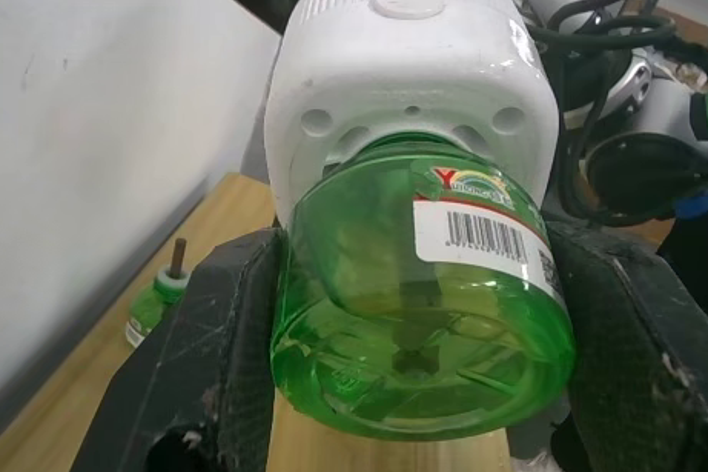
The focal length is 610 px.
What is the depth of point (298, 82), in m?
0.10
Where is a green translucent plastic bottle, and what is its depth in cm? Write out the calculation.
Pixel: (421, 328)
Edge pixels: (280, 286), (558, 286)
Size in the image = 558 - 280 = 278 px
Actual size ≈ 3.6 cm
Distance from the camera = focal length × actual size / size in the image = 610 × 3.6 / 278 = 7.9 cm
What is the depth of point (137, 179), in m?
0.40
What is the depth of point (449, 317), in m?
0.07
